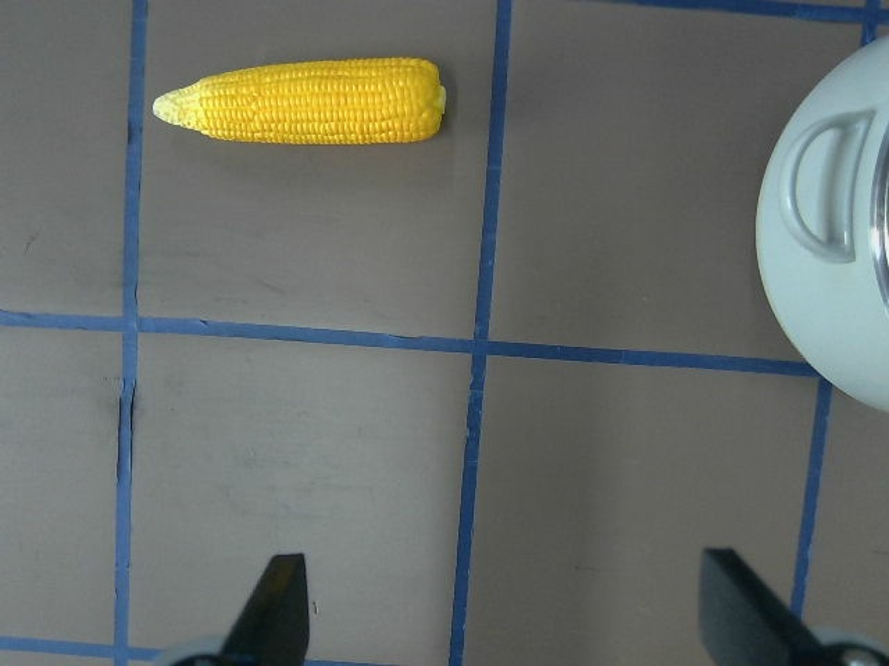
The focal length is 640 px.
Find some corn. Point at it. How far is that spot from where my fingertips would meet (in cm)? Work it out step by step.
Where the fingertips would meet: pixel (498, 565), depth ~ 16.0 cm
Corn: pixel (307, 101), depth ~ 38.3 cm
Forward = object depth - fingertip depth = 38.3 - 16.0 = 22.3 cm
Right of the fingertips ~ -9.7 cm
Down from the fingertips ~ -19.6 cm
Distance = sqrt(forward**2 + right**2 + down**2) = sqrt(22.3**2 + (-9.7)**2 + (-19.6)**2) = 31.2 cm
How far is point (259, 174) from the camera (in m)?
0.43
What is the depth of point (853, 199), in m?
0.31
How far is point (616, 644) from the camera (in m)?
0.46
